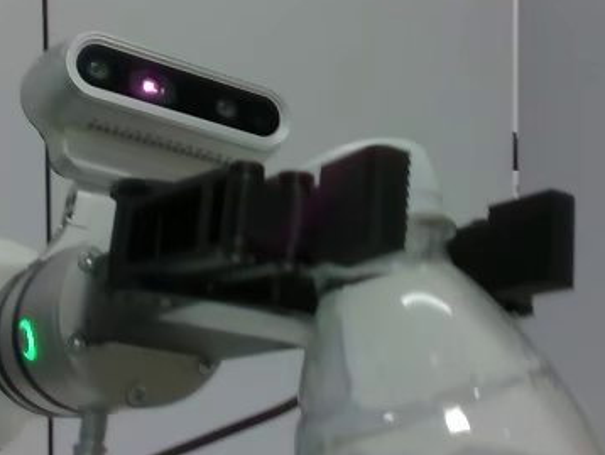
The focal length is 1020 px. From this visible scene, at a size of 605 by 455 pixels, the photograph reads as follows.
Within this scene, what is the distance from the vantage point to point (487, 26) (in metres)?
0.88

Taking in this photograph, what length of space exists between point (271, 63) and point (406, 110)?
0.12 m

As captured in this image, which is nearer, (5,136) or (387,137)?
(5,136)

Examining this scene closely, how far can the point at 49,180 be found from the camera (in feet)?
2.56

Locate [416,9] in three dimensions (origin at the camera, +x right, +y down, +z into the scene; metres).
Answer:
(0.096, -0.184, 0.860)

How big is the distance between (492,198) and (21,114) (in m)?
0.40

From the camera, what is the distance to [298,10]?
2.720 feet

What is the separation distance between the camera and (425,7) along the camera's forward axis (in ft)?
2.83

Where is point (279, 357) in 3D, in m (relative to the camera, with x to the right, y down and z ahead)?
(-0.019, 0.107, 0.851)

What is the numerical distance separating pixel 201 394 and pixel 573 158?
0.35m

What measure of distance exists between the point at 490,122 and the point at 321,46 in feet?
0.54

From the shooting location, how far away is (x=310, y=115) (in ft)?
2.75

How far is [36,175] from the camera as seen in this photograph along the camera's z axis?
30.54 inches

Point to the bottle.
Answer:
[457,444]

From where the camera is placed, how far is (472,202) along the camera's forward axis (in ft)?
2.91

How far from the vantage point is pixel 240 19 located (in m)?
0.81

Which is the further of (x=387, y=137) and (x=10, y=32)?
(x=387, y=137)
